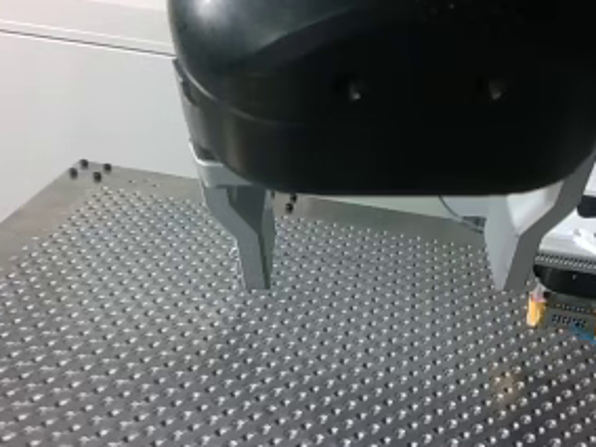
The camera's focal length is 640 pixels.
| depth of the point at (15, 55) (cm) | 129.1 |
| depth of the point at (538, 393) (cm) | 52.6 |
| depth of the point at (131, 305) (cm) | 58.9 |
